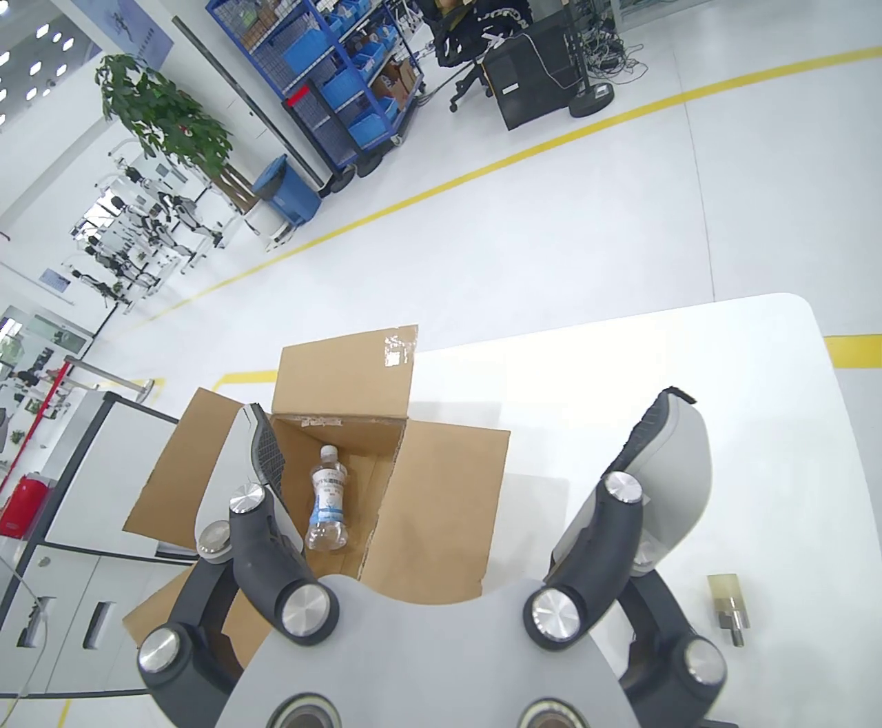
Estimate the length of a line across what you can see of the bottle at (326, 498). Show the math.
Physical size ~ 16.3 cm
Edge pixels: (326, 445), (326, 550)
Size in the image = 550 - 445 = 105 px
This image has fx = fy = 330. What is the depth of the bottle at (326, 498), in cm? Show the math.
Distance from the camera = focal length * physical size / size in the image = 330 * 16.3 / 105 = 51.2 cm
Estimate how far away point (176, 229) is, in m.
4.49
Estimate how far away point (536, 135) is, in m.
2.01
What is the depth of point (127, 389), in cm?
322.6
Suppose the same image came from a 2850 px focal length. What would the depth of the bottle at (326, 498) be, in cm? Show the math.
Distance from the camera = focal length * physical size / size in the image = 2850 * 16.3 / 105 = 442.4 cm
